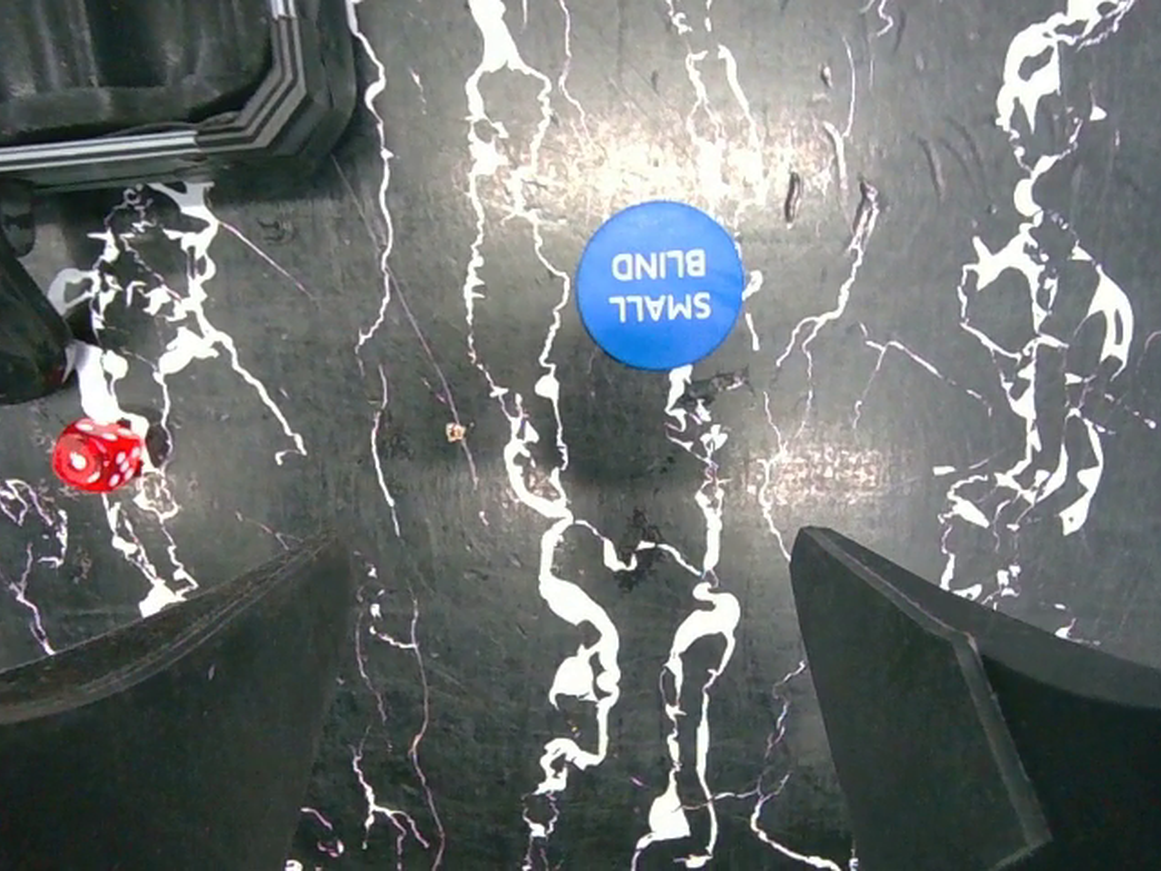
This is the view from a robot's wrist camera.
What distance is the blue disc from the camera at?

22.9 centimeters

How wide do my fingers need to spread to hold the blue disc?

4.9 centimeters

